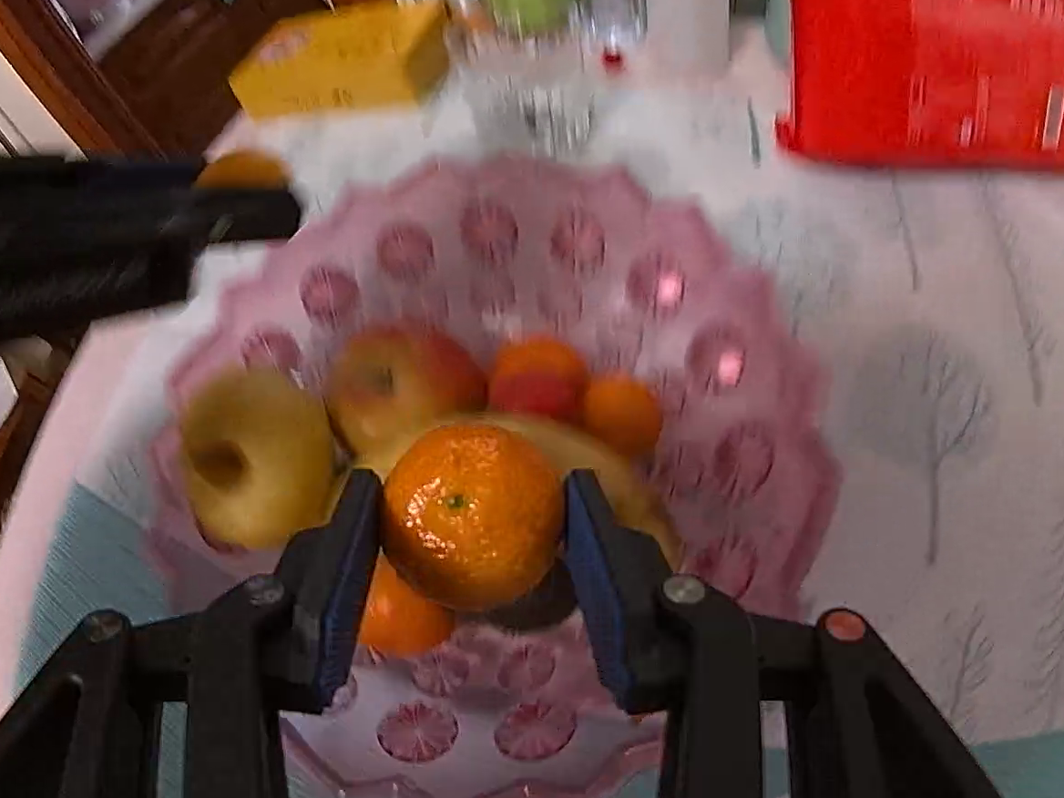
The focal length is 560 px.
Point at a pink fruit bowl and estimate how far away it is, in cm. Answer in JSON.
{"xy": [476, 729], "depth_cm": 16.0}
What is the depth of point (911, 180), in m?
0.271
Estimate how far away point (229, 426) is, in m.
0.188
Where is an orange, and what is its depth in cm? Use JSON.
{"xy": [471, 498], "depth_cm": 10.1}
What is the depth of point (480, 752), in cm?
14.8
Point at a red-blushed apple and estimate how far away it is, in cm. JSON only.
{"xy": [395, 379], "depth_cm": 22.0}
